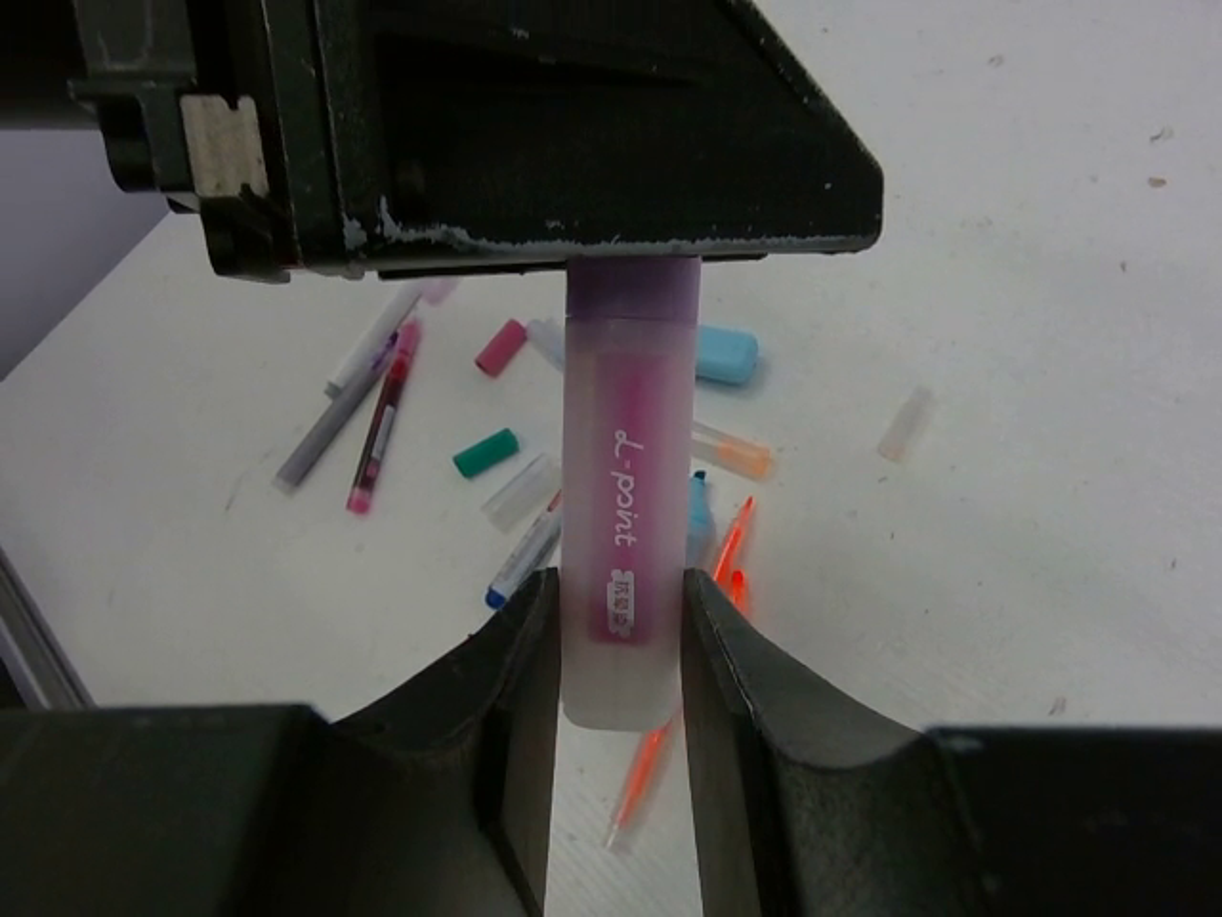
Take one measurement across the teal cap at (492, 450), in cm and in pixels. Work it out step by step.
Real size ≈ 3.1 cm
Edges: (458, 469), (515, 438)
Size in the image = √((515 − 458)² + (469 − 438)²) = 65 px
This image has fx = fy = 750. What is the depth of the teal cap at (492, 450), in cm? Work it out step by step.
Distance from the camera = focal length × real size ÷ size in the image = 750 × 3.1 ÷ 65 = 35.8 cm
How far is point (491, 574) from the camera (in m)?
0.340
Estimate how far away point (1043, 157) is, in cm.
34.5
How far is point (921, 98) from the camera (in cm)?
38.2
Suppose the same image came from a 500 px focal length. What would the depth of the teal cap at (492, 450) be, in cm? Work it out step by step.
Distance from the camera = focal length × real size ÷ size in the image = 500 × 3.1 ÷ 65 = 23.8 cm
